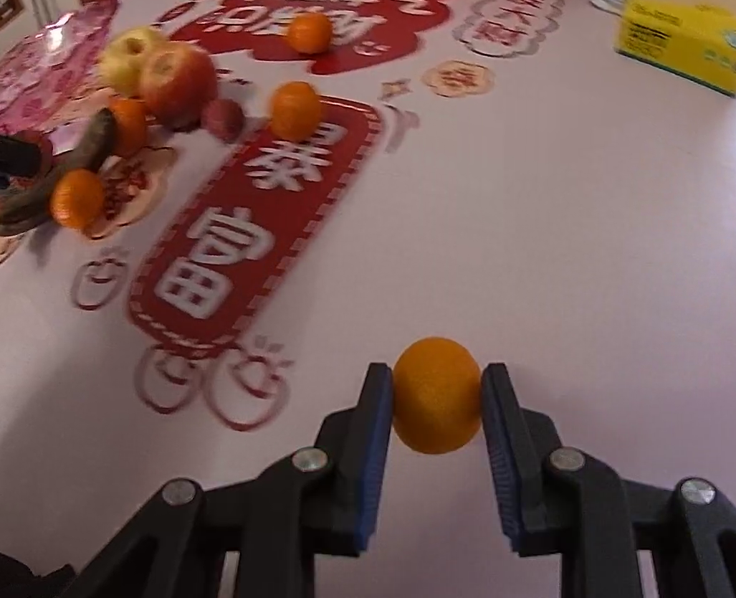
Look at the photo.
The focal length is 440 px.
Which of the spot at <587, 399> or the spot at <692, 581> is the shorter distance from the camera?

the spot at <692, 581>

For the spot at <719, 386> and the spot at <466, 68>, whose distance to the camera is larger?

the spot at <466, 68>

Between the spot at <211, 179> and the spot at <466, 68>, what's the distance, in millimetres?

about 215 millimetres

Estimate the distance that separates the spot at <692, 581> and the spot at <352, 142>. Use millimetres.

about 280 millimetres

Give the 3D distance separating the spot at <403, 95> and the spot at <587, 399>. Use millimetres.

about 243 millimetres

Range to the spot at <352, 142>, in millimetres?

about 274 millimetres

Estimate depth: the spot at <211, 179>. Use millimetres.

about 272 millimetres

